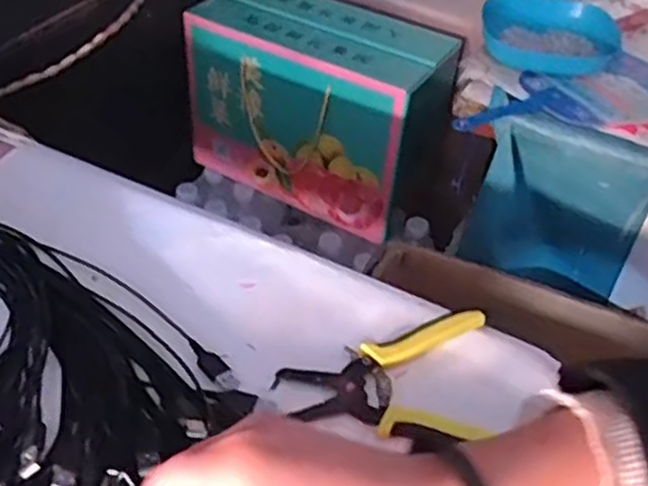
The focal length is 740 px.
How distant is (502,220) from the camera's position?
782 mm

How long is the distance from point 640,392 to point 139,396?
0.290 m

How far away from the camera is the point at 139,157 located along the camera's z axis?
1107 mm

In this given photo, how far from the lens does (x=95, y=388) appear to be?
0.461m

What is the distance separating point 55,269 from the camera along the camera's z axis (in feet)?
1.796

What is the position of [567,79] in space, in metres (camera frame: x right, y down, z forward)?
(0.236, -0.159, 0.726)

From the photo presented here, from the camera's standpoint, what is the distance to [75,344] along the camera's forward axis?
480mm

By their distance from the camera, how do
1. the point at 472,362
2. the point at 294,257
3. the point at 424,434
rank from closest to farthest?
the point at 424,434 < the point at 472,362 < the point at 294,257

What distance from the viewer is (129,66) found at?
102.2 cm

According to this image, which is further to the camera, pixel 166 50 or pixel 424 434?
pixel 166 50

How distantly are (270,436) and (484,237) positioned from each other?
1.811 feet

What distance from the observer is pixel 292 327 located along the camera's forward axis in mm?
521

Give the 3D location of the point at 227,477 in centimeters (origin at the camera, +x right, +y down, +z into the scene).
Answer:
(-3.9, 9.3, 29.2)

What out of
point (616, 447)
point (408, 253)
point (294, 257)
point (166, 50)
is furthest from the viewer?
point (166, 50)

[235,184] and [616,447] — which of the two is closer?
[616,447]

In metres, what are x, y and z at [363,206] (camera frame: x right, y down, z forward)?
(0.053, -0.048, 0.986)

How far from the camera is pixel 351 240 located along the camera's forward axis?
3.329ft

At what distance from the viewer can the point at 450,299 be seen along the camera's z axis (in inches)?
33.29

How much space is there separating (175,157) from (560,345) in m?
0.611

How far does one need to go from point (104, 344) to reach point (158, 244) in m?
0.110

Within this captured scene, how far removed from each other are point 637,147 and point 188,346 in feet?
1.439

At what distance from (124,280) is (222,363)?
0.354 ft

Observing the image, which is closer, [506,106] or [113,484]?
[113,484]
